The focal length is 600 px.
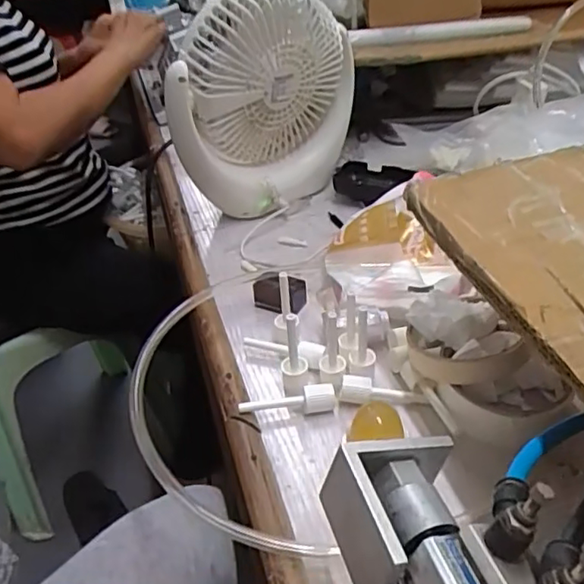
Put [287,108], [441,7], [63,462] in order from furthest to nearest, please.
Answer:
[63,462]
[441,7]
[287,108]

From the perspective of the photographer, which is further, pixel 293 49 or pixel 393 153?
pixel 393 153

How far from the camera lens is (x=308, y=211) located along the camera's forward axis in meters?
0.625

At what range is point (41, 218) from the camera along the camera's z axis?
2.830 feet

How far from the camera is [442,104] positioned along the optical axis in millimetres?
827

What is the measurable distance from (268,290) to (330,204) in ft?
0.604

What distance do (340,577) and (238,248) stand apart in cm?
33.0

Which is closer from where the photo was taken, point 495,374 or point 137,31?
point 495,374

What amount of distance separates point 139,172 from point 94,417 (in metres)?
0.776

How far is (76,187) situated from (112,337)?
236 millimetres

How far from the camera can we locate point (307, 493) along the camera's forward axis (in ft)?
1.183

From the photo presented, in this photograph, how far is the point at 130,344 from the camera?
37.23 inches

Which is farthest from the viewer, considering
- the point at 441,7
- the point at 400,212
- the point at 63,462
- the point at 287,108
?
the point at 63,462

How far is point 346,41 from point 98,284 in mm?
524

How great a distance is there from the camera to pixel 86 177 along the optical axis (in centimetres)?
91.1

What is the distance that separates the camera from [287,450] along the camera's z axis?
0.386 metres

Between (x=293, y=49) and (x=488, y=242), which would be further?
(x=293, y=49)

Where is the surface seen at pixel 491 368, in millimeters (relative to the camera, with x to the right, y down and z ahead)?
(125, 48, 374)

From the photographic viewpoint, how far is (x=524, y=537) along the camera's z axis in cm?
21.7

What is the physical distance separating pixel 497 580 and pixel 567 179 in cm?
24.7

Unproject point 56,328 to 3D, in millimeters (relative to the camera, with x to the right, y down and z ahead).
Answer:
(-365, 56, 940)

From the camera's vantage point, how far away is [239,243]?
0.591m

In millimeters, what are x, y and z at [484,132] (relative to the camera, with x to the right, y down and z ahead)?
(206, -171, 636)
